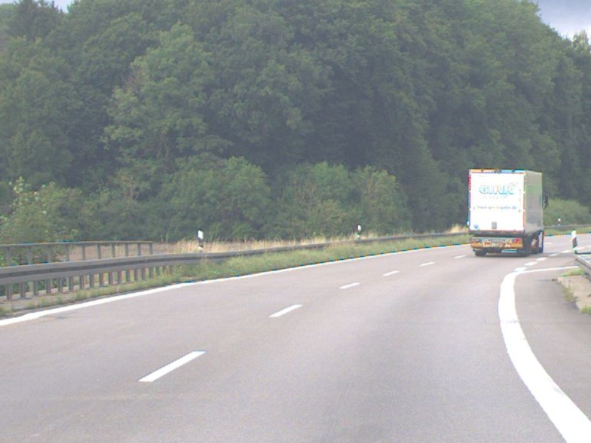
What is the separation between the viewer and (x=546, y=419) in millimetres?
20519

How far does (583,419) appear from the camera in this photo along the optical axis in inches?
806

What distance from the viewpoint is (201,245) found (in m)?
73.0

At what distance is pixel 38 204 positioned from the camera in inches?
2691
